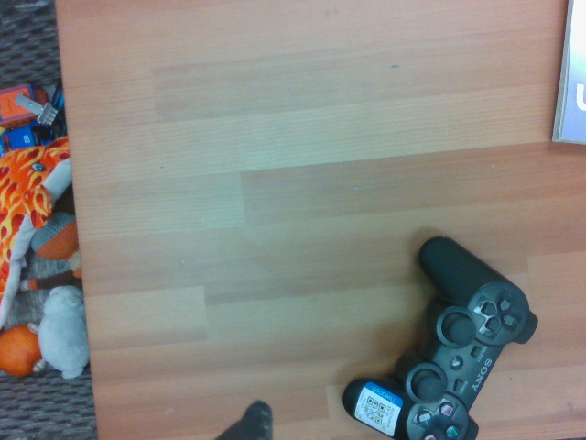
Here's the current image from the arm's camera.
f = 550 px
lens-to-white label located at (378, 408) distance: 0.408 meters
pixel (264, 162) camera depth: 0.467 meters
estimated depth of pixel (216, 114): 0.467 meters
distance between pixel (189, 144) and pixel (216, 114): 0.034 meters
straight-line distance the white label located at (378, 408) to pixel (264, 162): 0.213 meters
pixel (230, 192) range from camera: 0.468 meters
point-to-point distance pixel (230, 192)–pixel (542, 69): 0.279 meters
